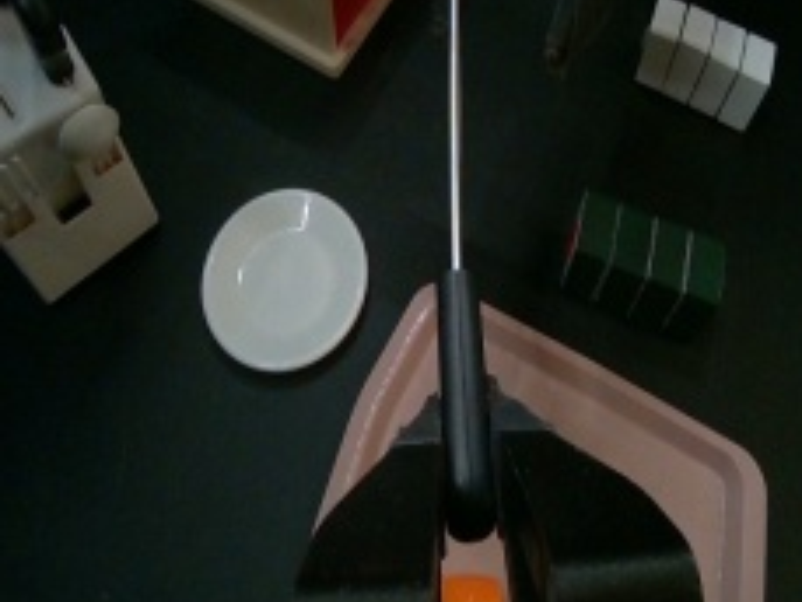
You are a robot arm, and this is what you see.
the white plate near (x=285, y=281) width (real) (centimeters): 9.6
